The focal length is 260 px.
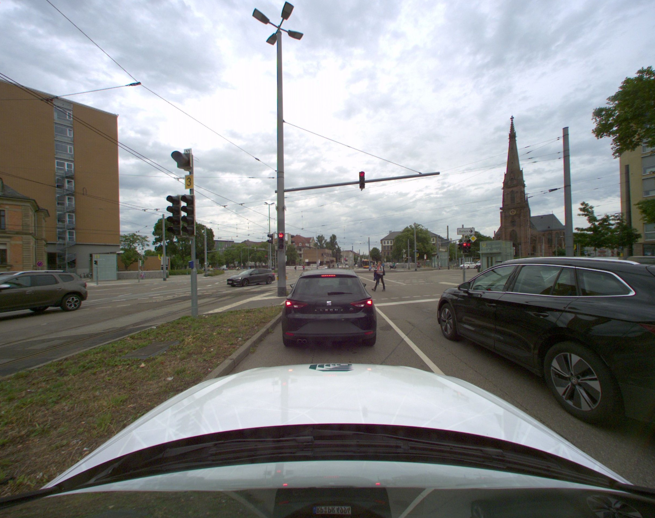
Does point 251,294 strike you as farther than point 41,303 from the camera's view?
Yes

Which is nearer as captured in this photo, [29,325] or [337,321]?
[337,321]

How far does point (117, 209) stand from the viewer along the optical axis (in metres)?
62.2

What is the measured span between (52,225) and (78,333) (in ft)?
231

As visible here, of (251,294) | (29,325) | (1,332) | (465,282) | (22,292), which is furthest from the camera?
(251,294)

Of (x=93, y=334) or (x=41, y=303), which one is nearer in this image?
(x=93, y=334)

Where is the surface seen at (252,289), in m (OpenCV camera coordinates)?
(-5.37, 2.16, 18.81)

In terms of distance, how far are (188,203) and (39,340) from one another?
14.7 ft

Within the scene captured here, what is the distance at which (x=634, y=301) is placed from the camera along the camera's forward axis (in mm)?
2251

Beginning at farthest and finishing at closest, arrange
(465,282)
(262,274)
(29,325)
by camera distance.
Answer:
1. (262,274)
2. (29,325)
3. (465,282)

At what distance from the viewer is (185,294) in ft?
53.9

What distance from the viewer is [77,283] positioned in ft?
36.3

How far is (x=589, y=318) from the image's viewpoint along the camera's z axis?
2.50 meters

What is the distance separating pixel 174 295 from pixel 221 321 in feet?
38.6

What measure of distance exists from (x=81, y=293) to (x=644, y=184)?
5565 centimetres

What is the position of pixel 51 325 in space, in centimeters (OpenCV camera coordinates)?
(-792, 188, 748)

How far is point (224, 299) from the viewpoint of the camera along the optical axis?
43.2 ft

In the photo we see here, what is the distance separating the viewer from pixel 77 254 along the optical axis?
57.3 m

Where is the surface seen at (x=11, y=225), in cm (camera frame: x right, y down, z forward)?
(-3950, -413, 3277)

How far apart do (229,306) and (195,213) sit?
14.6ft

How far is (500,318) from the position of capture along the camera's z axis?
371cm

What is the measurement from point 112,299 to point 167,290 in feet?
15.0

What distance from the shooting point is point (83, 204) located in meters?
58.1
